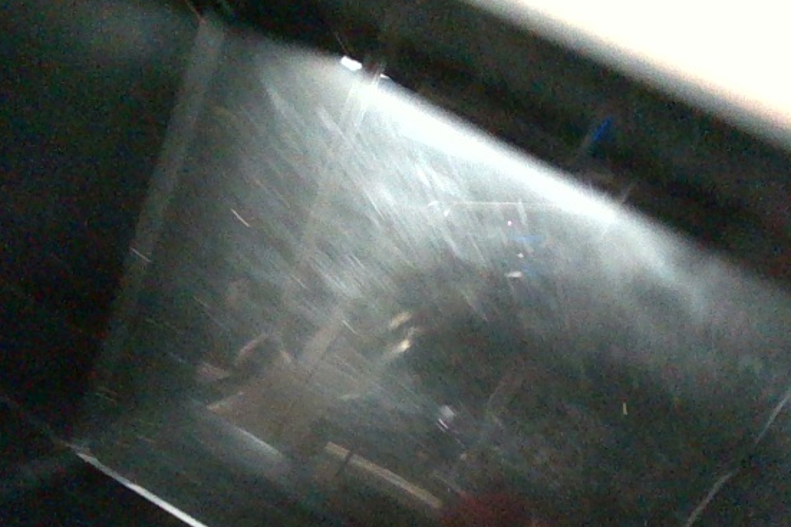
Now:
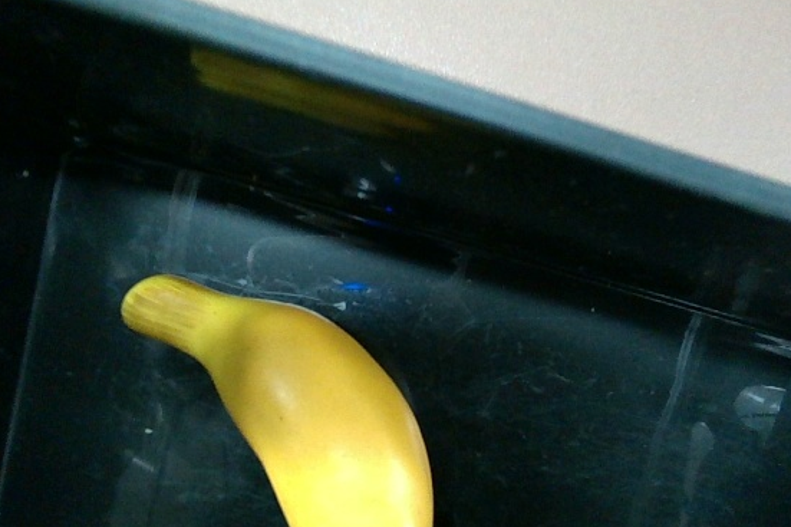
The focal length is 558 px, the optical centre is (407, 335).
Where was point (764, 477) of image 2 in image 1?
[723, 367]
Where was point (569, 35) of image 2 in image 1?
out of view
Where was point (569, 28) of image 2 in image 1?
out of view
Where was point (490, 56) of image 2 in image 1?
out of view
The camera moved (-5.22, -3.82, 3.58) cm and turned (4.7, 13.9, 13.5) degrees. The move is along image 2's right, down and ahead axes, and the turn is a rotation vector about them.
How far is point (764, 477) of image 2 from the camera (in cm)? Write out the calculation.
Match in image 1: (723, 367)
Lens distortion: small
Corrected for the turn = (723, 367) rotated by (-4.7, -13.9, -13.5) degrees = (569, 355)
Parallax in x = 569 - 764 = -195 px
Pixels from centre = 569 - 407 = 162 px
Depth = (focal length * move right - pixels from centre * move ahead) / parallax = (558 * (-5.22) - 162 * 3.58) / (-195) = (-2912.76 - 579.96) / (-195) = -3492.72 / (-195) = 17.9 cm
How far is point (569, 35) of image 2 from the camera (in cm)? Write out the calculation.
Match in image 1: out of view, so can't triangulate
Depth: about 15.6 cm
